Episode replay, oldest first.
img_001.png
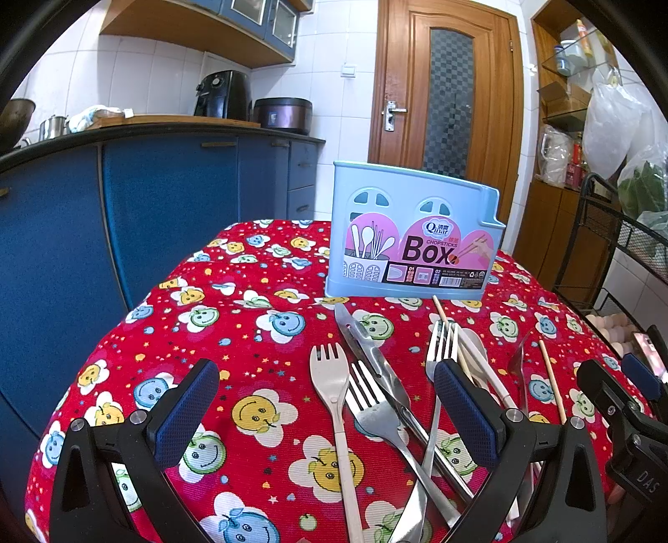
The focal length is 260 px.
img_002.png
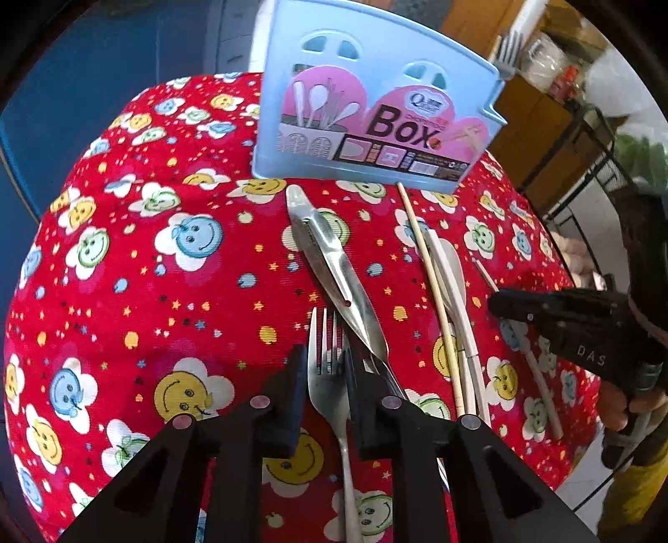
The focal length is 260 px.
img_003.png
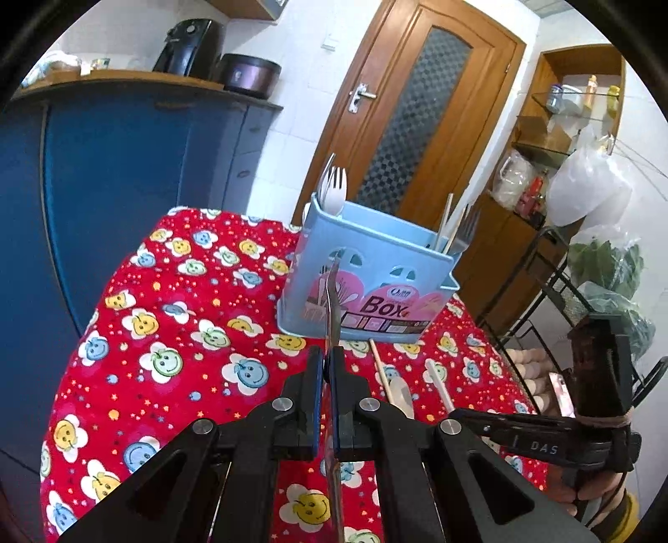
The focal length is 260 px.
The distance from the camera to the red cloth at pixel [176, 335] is 20.9cm.
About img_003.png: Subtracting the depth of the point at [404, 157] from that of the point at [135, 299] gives -102.7cm.
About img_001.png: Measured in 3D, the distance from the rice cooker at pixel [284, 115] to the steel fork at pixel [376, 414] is 129.6cm.
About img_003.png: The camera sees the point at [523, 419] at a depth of 17.2cm.
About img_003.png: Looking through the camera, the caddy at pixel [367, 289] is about 24.4cm away.
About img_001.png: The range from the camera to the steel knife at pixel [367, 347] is 19.4cm.
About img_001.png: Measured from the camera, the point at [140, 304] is 22.5cm away.
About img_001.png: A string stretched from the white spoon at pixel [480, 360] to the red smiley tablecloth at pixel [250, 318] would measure 18.8cm.
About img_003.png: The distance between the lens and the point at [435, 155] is 121.8cm.
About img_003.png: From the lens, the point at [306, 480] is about 15.3cm away.
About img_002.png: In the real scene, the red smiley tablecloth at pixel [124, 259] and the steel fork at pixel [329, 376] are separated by 13.0cm, point to point.
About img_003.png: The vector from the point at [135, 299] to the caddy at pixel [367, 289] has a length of 24.7cm.
